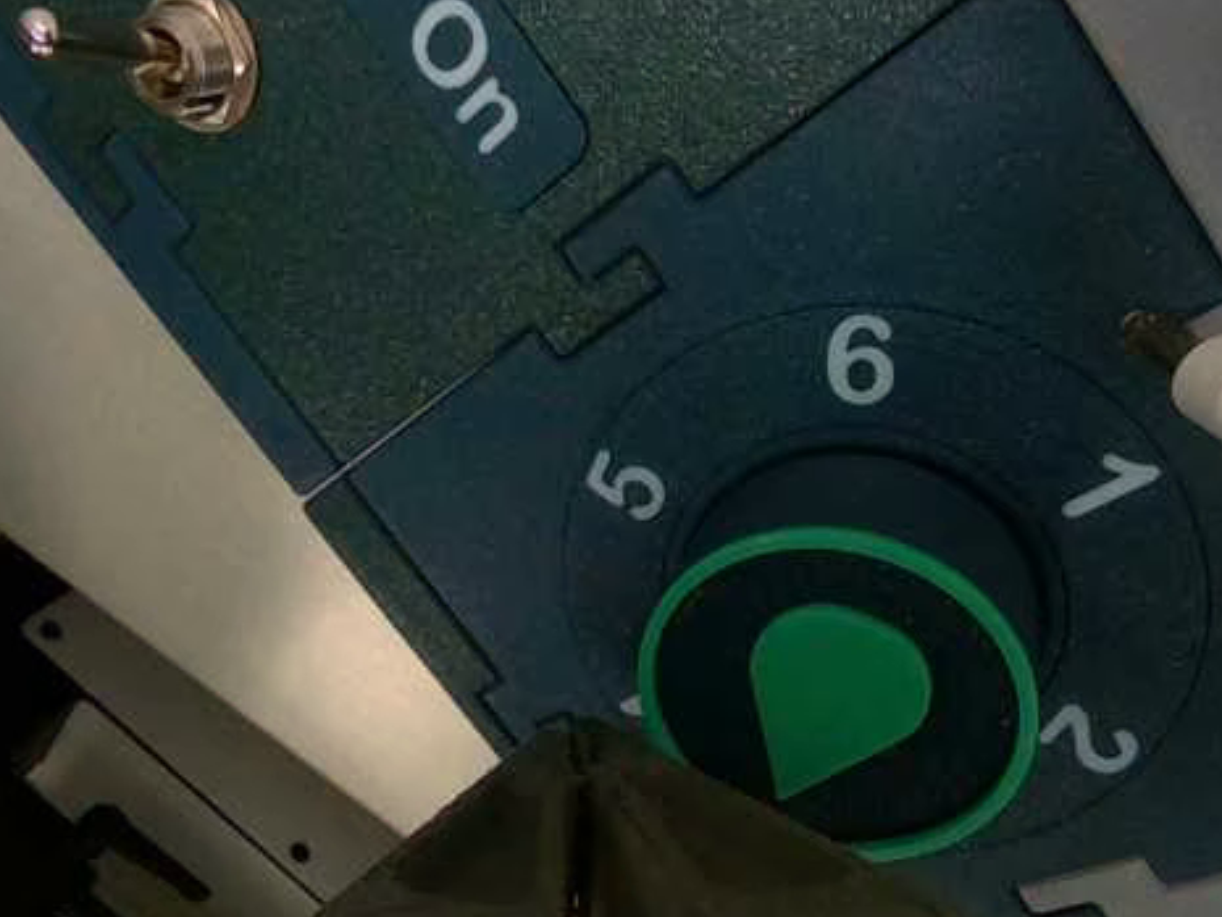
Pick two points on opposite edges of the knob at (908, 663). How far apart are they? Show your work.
True size ≈ 3.8 cm
Endpoints: (686, 552), (1036, 727)
Size in the image = sqrt((1036 - 686)^2 + (727 - 552)^2) = 391 px
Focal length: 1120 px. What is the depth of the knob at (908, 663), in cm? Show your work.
Distance = focal length * true size / size in the image = 1120 * 3.8 / 391 = 10.9 cm
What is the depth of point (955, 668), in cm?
11.1
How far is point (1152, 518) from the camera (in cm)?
11.5
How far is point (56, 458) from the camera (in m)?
0.303
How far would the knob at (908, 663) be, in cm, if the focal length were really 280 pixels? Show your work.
Distance = focal length * true size / size in the image = 280 * 3.8 / 391 = 2.7 cm
